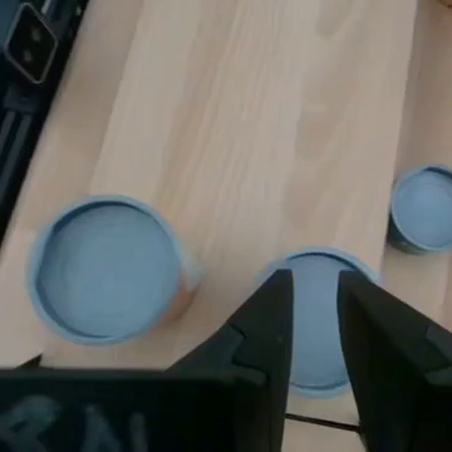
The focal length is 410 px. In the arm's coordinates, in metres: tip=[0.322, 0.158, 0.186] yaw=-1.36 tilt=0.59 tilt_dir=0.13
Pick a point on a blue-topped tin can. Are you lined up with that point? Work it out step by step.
Blue-topped tin can: at (312, 313)
Where the gripper would land: (273, 311)
Offset right in the image ≈ 0.012 m
Offset up in the image ≈ -0.003 m
Image right, in the arm's axes = (cos(yaw), sin(yaw)) = (cos(-1.36), sin(-1.36)) = (0.209, -0.978)
Image up, in the arm's axes = (-sin(yaw), cos(yaw)) = (0.978, 0.209)
Move = offset right × image right + offset up × image up = 0.012 × (0.209, -0.978) + (-0.003) × (0.978, 0.209) = (0.000, -0.012) m
New position = tip + move = (0.322, 0.158) + (0.000, -0.012) = (0.322, 0.146) m
Length of the move = √(0.000² + (-0.012)²) = 0.012 m
Lined up (within 0.02 m)? 0.012 < 0.02, so yes
